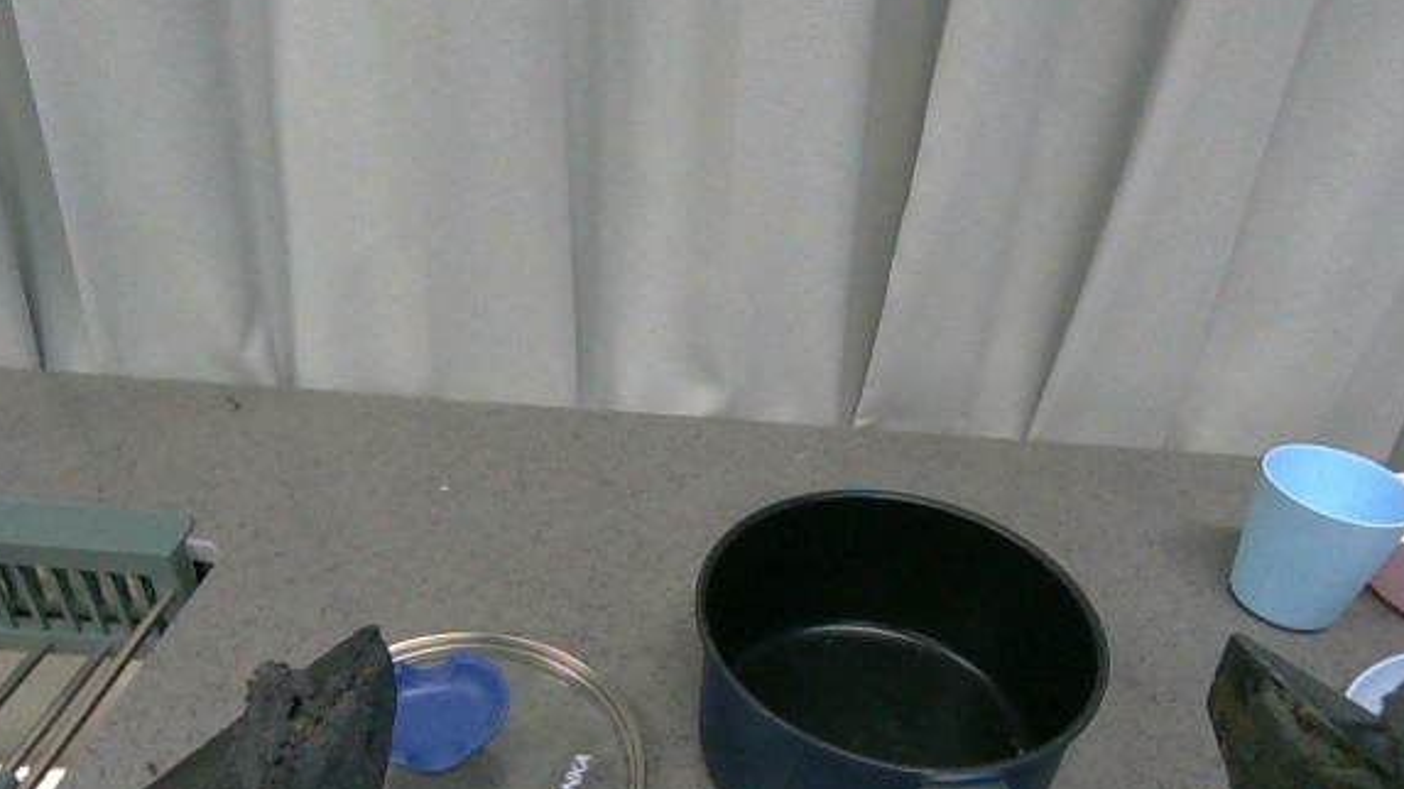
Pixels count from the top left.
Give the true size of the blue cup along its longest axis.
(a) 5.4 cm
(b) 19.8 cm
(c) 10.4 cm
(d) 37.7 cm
(c) 10.4 cm
